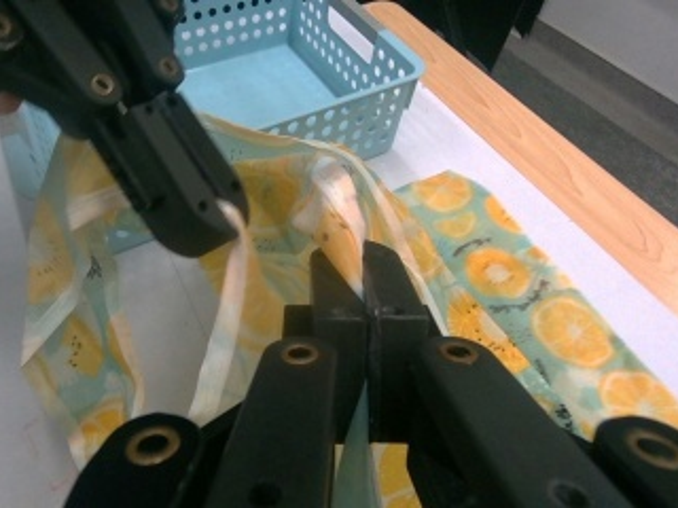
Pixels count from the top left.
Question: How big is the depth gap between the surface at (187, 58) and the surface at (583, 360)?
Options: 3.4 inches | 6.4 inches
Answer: 6.4 inches

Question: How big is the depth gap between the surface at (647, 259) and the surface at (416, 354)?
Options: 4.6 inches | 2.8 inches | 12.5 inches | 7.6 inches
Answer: 12.5 inches

